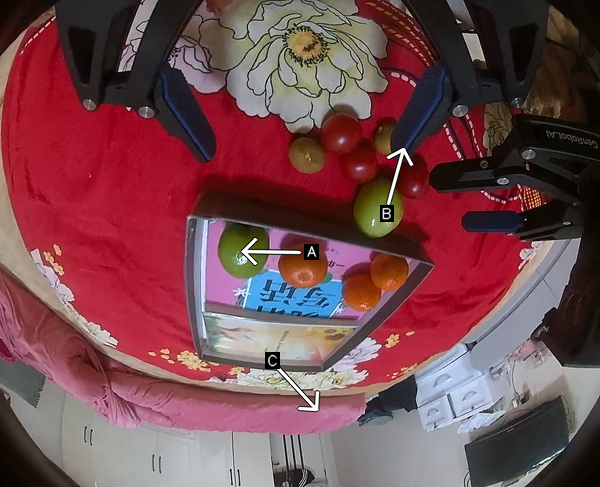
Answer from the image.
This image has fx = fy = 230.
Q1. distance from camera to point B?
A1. Approximately 9.6 cm.

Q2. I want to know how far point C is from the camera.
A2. I'd say 58.6 cm.

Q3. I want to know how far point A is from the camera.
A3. Point A sits about 15.6 cm away.

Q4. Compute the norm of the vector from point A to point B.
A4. roughly 12.0 cm

